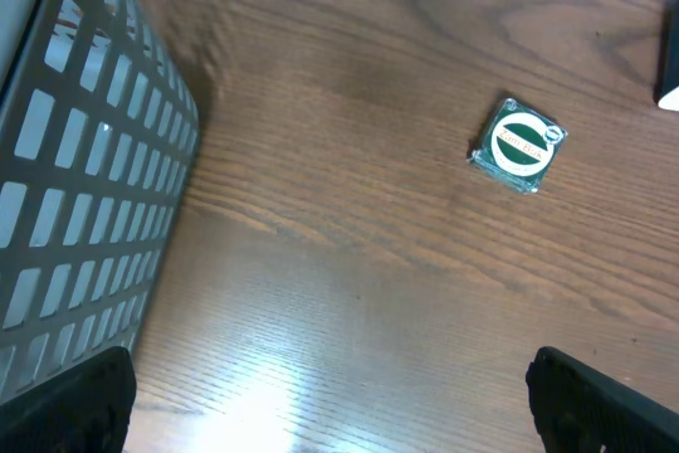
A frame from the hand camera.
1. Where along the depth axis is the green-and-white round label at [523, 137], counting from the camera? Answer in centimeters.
35.7
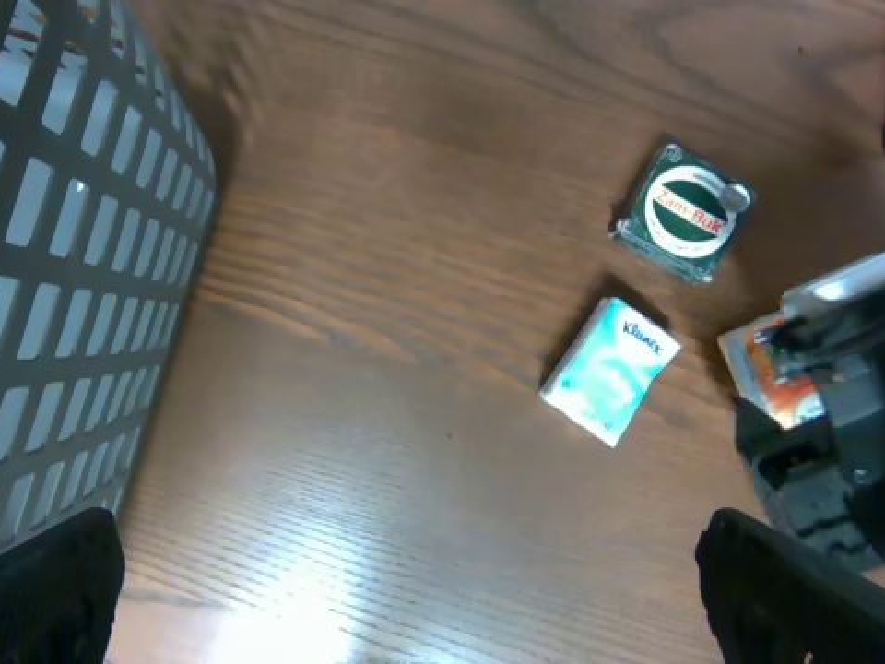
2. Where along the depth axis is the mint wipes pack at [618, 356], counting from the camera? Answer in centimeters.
34.7
